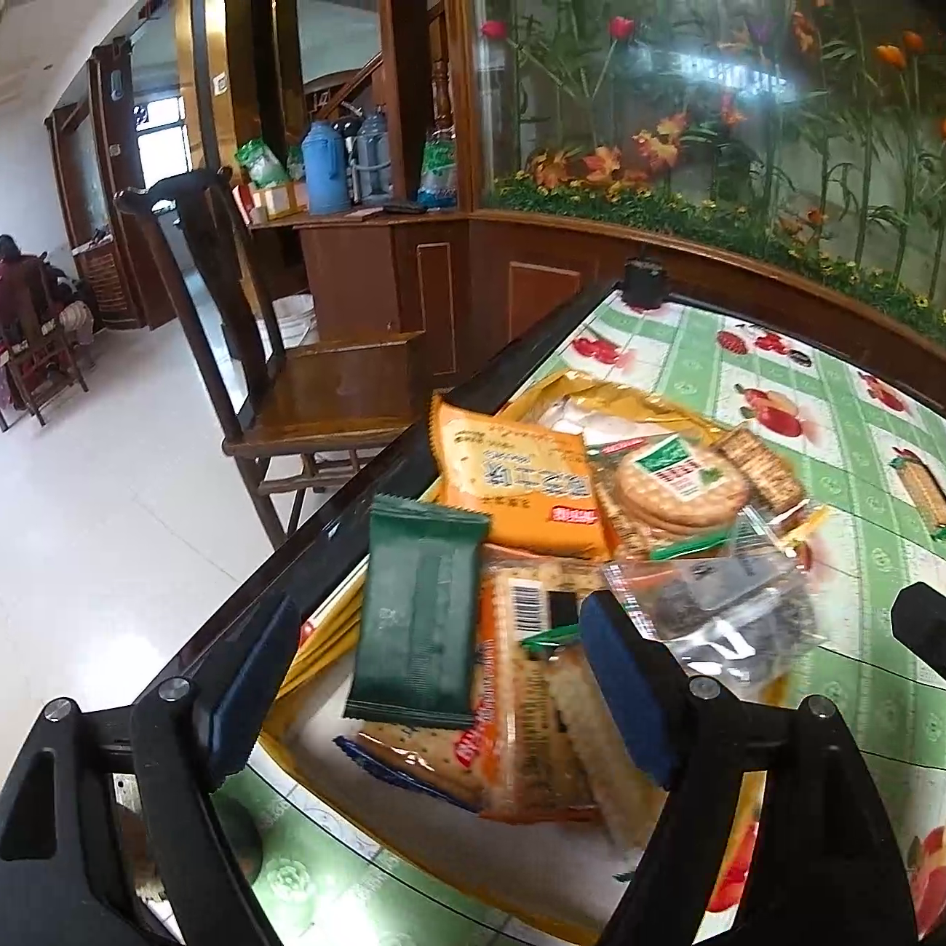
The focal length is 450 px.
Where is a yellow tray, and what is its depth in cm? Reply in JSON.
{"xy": [554, 388], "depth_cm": 29.1}
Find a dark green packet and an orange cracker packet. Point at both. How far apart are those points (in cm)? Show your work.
Dark green packet: at (420, 619), depth ≈ 16.7 cm
Orange cracker packet: at (525, 736), depth ≈ 13.4 cm
Offset across the image ≈ 5.0 cm
Depth offset = 16.7 − 13.4 = 3.3 cm
Straight-line distance = √(offset across the image² + depth offset²) = √(5.0² + 3.3²) = 6.0 cm
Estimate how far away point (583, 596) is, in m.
0.18
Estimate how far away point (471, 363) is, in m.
1.56
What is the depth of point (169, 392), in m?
1.97
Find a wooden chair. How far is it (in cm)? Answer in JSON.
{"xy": [314, 393], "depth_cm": 89.8}
